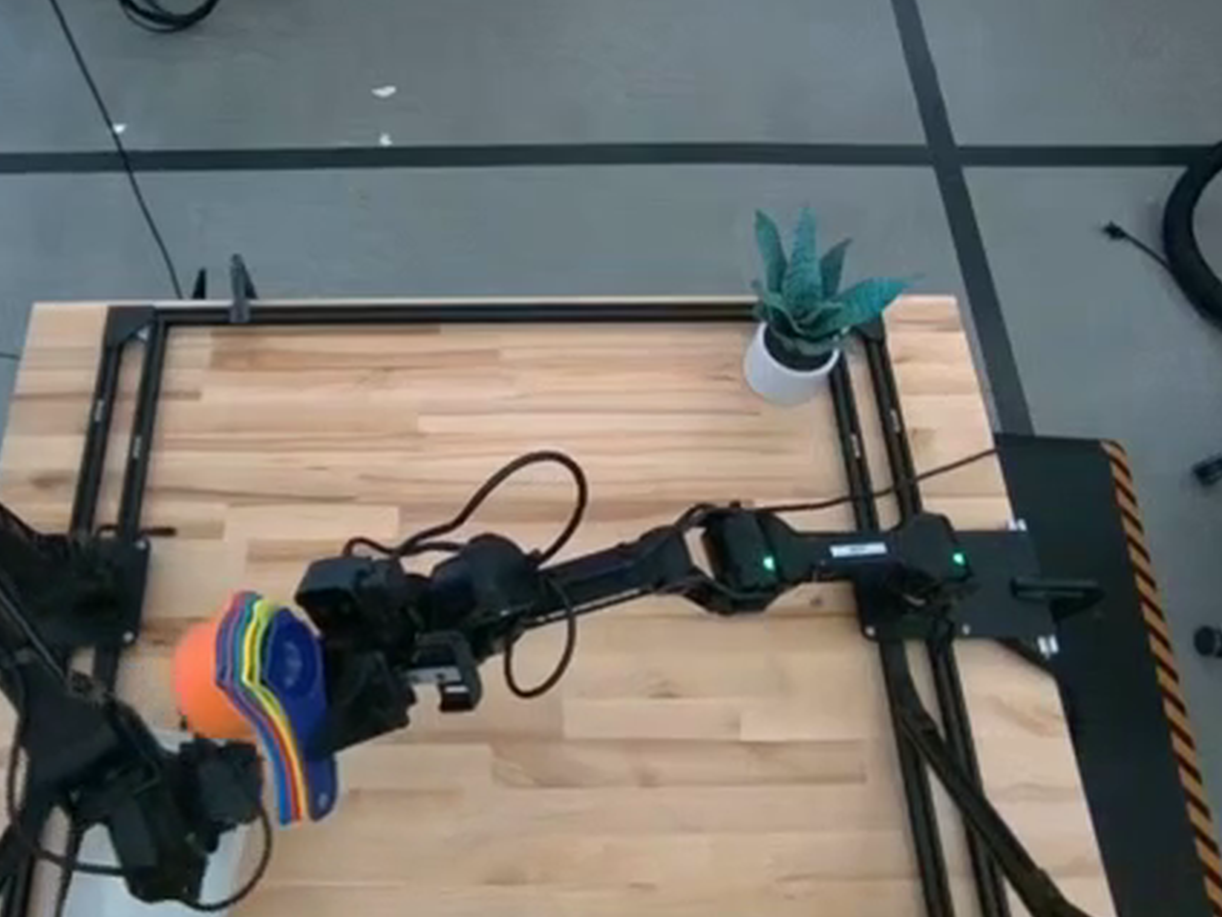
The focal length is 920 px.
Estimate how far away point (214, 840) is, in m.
0.83
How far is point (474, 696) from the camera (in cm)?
60.4
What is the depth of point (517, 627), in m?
0.78
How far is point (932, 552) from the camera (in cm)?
89.4
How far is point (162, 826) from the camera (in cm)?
71.2
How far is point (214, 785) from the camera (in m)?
0.80
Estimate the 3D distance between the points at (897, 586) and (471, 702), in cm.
52.6
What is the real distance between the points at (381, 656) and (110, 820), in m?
0.29
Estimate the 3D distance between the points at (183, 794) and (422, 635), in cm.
33.9
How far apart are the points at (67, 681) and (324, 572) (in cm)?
23.9
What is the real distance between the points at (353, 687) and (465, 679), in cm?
7.3
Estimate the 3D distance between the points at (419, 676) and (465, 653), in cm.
4.1
